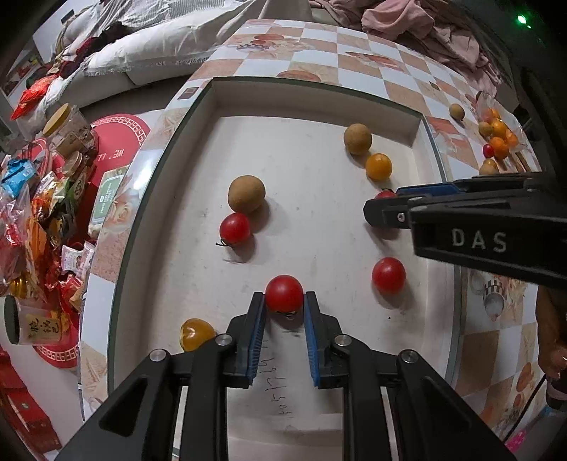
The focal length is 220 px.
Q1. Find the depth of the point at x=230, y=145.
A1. roughly 16.6 cm

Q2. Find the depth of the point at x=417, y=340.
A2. roughly 12.4 cm

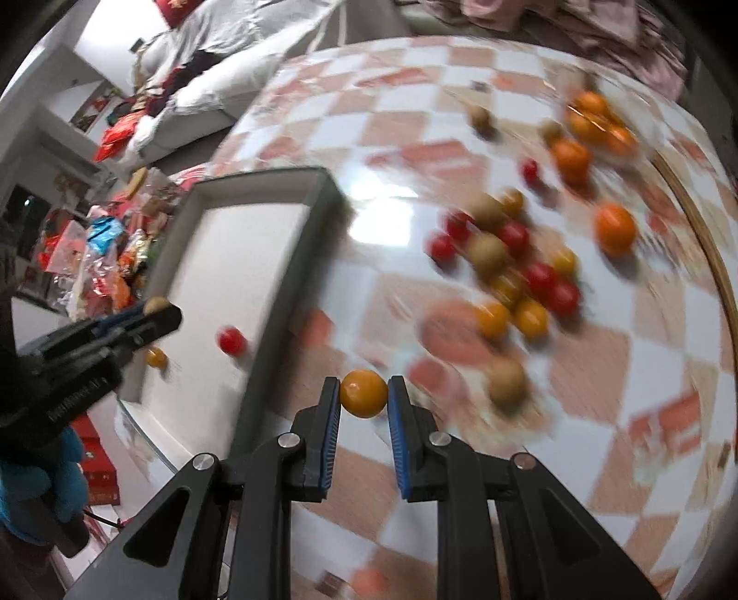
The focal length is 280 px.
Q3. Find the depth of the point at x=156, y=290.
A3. roughly 27.2 cm

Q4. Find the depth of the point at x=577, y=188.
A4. roughly 16.4 cm

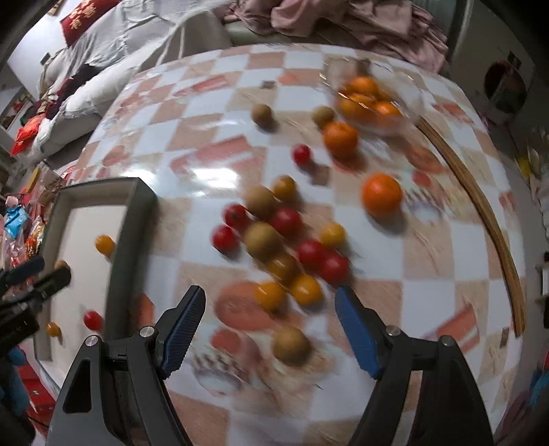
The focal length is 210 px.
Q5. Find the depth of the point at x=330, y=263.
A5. roughly 14.4 cm

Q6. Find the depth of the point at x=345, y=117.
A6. roughly 18.9 cm

